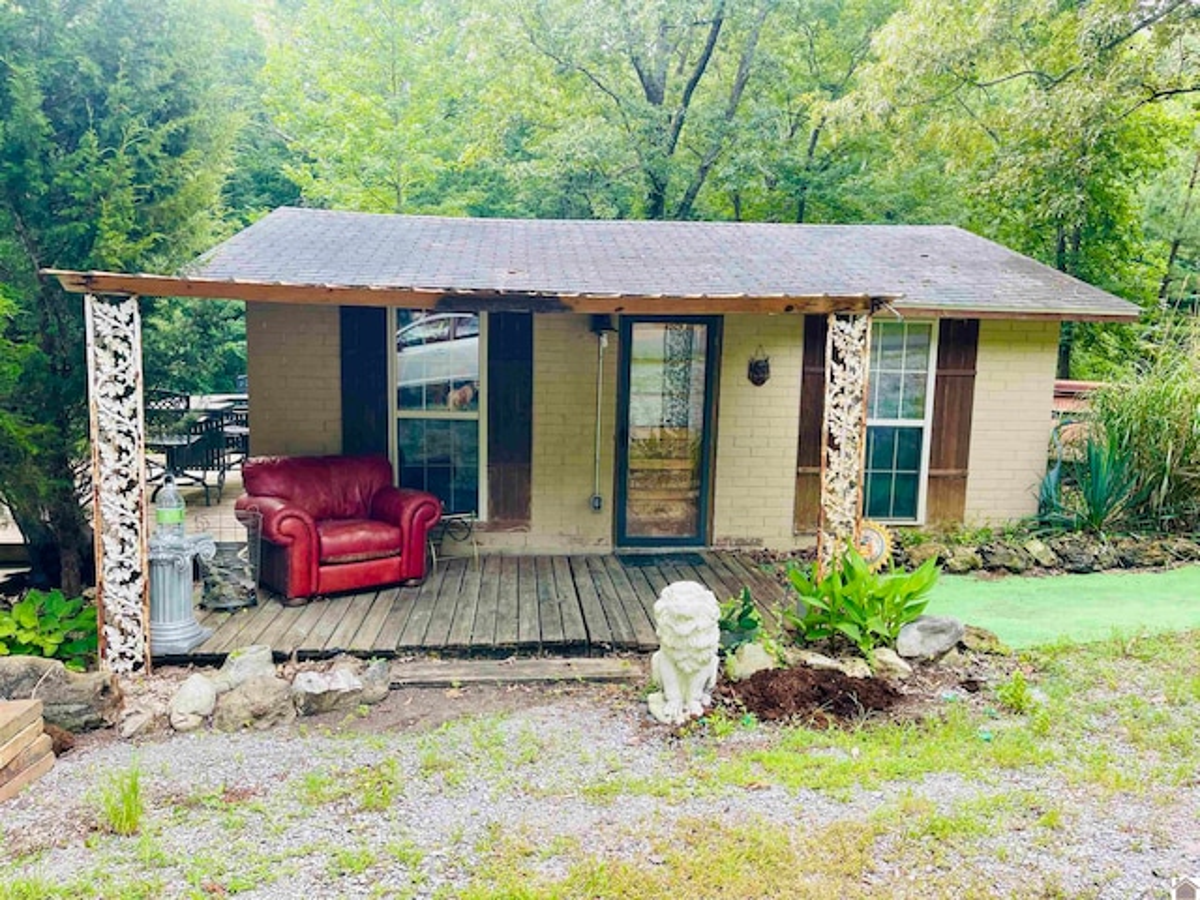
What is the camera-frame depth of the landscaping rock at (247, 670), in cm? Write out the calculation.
Opposite edges: (212, 677), (273, 655)
Physical span across the line of sight ≈ 34.5 cm
Span in the image = √((273 − 212)² + (677 − 655)²) = 65 px
Focal length ≈ 820 px
Distance from the camera = focal length × physical span / span in the image = 820 × 34.5 / 65 = 435.2 cm
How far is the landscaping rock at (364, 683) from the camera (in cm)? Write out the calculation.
Opposite edges: (332, 670), (390, 670)
Physical span across the line of sight ≈ 31.5 cm
Span in the image = 390 − 332 = 58 px
Distance from the camera = focal length × physical span / span in the image = 820 × 31.5 / 58 = 445.3 cm
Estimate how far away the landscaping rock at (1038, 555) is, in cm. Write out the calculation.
Opposite edges: (1028, 539), (1053, 568)
Physical span across the line of sight ≈ 32.7 cm
Span in the image = √((1053 − 1028)² + (568 − 539)²) = 38 px
Distance from the camera = focal length × physical span / span in the image = 820 × 32.7 / 38 = 705.6 cm
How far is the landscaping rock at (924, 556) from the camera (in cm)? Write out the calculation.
Opposite edges: (906, 556), (948, 551)
Physical span across the line of sight ≈ 37.4 cm
Span in the image = √((948 − 906)² + (556 − 551)²) = 42 px
Distance from the camera = focal length × physical span / span in the image = 820 × 37.4 / 42 = 730.2 cm
